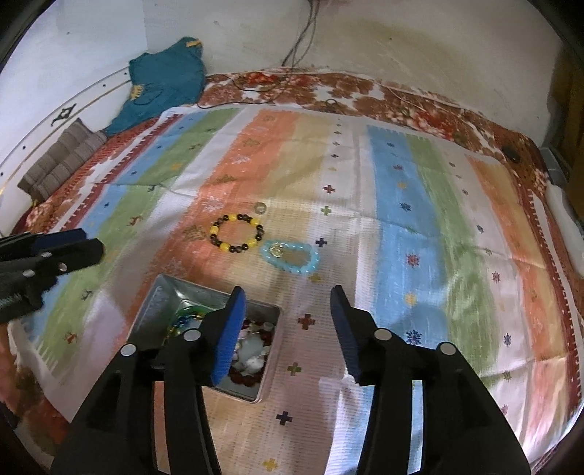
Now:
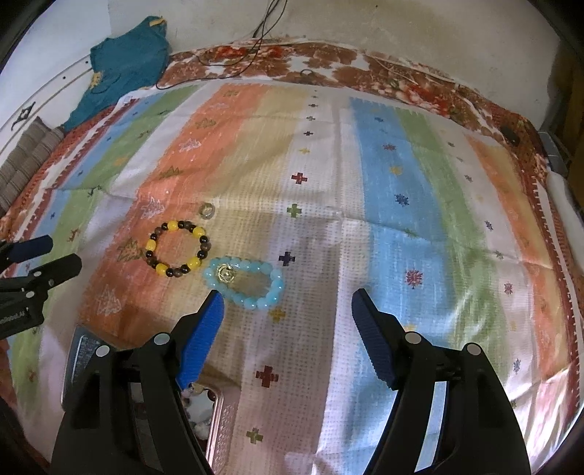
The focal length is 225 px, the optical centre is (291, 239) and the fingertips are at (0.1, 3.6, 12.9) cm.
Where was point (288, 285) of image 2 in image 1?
[322, 260]
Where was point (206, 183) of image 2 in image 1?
[258, 189]
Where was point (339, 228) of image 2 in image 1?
[358, 223]
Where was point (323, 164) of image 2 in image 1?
[347, 179]
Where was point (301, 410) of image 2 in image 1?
[332, 346]
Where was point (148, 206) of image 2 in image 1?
[208, 203]
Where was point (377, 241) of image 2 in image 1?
[385, 233]
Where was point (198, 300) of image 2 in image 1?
[254, 269]
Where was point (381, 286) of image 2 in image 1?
[388, 263]
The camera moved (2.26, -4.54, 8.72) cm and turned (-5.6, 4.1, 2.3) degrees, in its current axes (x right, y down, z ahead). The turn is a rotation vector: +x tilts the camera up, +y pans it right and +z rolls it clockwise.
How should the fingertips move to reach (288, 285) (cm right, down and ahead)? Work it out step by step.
In image 1: (322, 260)
Lens distortion: small
With the camera's turn undone = (322, 260) rotated by (5.6, -4.1, -2.3) degrees = (306, 237)
Disparity in y = 237 - 285 = -48 px
Pixels from centre = 237 - 239 = -2 px
Depth = (focal length * move down - pixels from centre * move ahead) / disparity = (225 * (-4.54) - (-2) * 8.72) / (-48) = (-1021.5 - (-17.44)) / (-48) = -1004.06 / (-48) = 20.9 cm
Right of the camera ≈ -0.3 cm
Down from the camera ≈ 4.4 cm
From the fingertips = (right, down, depth) - fingertips = (-0.3, 4.4, 20.9) - (0.1, 3.6, 12.9) = (-0.4, 0.8, 8.0) cm
Would the fingertips close on that exact spot? no
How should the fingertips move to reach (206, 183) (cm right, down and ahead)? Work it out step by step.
In image 1: (258, 189)
Lens distortion: too large to triangulate
Depth ≈ 26.7 cm
Right of the camera ≈ -10.8 cm
Down from the camera ≈ -7.0 cm
From the fingertips = (right, down, depth) - fingertips = (-10.8, -7.0, 26.7) - (0.1, 3.6, 12.9) = (-10.9, -10.6, 13.8) cm
Would the fingertips close on that exact spot? no
